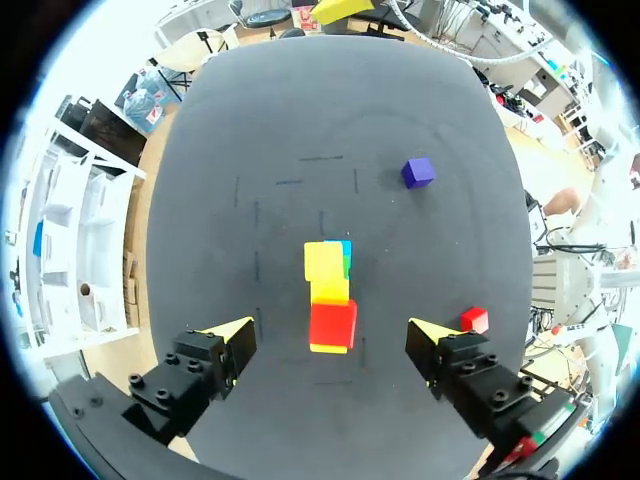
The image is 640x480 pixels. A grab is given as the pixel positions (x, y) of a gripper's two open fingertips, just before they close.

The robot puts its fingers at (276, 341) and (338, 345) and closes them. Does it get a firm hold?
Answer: No

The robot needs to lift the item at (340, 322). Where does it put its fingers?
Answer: [[299, 322], [363, 327]]

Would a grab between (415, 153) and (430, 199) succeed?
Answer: Yes

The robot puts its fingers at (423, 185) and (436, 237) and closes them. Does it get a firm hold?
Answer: No

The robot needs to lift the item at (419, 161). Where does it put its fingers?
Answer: [[392, 177], [435, 174]]

